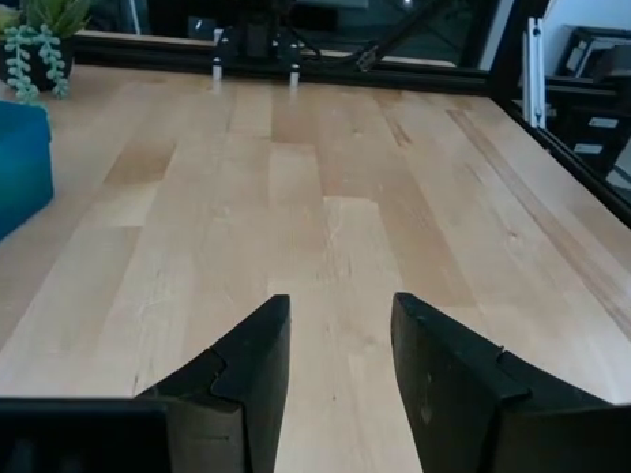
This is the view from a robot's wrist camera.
Query: Camera-to-spot at column 476, row 113 range? Give it in centimeters. Leave out the unit.
Result: 61.0
Query: Camera-to-spot at column 390, row 83 range? Give it in centimeters. Leave out the unit.
Result: 65.0
Query: Camera-to-spot at column 27, row 67 range? Give it in centimeters. Leave out the unit.
Result: 46.2
Query: Camera-to-spot at column 211, row 394 range? Give it in centimeters. Leave out the unit.
Result: 6.0
Query: Camera-to-spot at column 290, row 265 range? Give it in centimeters. Leave out the unit.
Result: 31.1
Query: Camera-to-spot at column 105, row 225 range? Give it in centimeters. Leave out the unit.
Result: 32.2
Query: Checking: how far is the spot at column 214, row 255 from my camera right now? Give it in centimeters. Leave out the unit.
Result: 31.0
